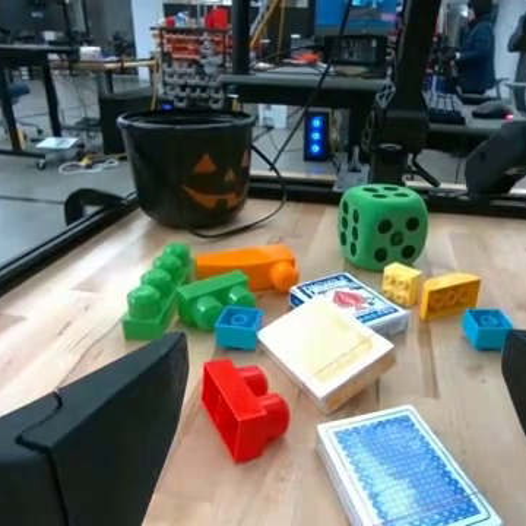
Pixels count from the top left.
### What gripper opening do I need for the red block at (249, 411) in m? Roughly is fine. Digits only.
0.04

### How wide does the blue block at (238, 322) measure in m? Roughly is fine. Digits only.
0.03

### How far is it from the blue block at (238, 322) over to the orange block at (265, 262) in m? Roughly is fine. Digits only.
0.10

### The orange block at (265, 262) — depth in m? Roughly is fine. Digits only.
0.48

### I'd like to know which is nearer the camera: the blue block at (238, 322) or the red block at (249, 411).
red block

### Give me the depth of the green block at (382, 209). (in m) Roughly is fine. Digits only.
0.50

